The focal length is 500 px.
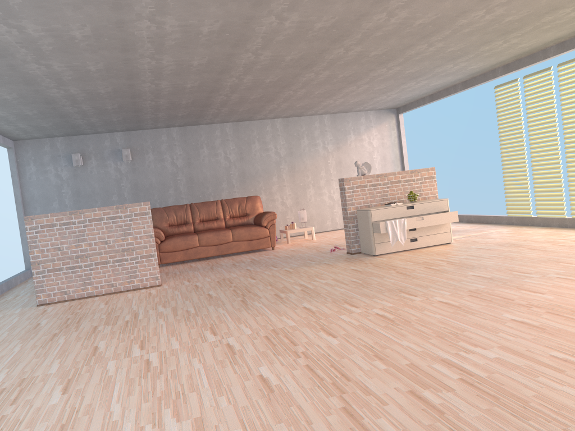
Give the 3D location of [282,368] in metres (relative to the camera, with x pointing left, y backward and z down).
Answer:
(0.03, -2.80, 0.86)

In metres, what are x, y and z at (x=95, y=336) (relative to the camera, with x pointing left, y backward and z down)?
(1.55, -4.03, 0.98)

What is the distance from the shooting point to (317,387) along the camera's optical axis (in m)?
2.48

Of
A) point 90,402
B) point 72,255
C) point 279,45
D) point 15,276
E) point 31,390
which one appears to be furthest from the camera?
point 15,276

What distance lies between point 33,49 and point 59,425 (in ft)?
10.8

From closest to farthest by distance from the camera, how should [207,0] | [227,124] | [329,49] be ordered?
[207,0] → [329,49] → [227,124]

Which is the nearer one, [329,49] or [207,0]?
[207,0]

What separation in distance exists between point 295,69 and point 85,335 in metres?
3.93

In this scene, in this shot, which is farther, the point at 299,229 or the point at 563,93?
the point at 299,229

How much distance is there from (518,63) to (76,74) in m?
6.04

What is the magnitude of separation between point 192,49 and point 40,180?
5.65m

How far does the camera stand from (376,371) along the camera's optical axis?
2.59 metres

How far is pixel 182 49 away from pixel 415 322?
334 centimetres

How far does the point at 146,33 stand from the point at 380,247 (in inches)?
150

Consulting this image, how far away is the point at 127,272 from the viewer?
6.05 metres

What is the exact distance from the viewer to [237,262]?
7503 millimetres

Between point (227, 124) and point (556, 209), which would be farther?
point (227, 124)

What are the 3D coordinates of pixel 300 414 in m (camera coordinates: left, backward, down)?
(-0.06, -2.20, 0.88)

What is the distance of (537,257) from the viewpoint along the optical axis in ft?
16.6

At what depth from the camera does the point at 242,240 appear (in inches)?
329

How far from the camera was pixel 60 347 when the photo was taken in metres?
3.86

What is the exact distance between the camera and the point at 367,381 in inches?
97.2

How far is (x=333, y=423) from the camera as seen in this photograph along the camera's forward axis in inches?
81.8
